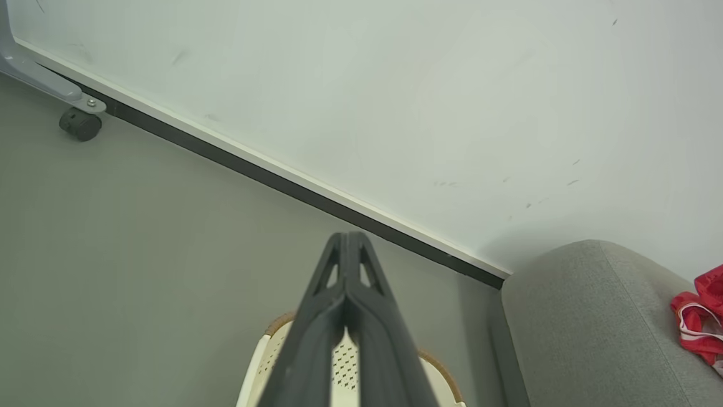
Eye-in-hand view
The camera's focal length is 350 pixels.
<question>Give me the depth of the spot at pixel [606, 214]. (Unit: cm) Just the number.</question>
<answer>76</answer>
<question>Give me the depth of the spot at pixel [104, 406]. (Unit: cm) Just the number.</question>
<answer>37</answer>
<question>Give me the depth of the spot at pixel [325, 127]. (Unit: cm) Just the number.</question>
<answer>68</answer>
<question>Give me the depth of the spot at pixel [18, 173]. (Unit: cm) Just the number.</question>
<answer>50</answer>
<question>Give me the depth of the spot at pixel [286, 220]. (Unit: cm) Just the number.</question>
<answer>73</answer>
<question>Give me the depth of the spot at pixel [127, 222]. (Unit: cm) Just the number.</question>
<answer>54</answer>
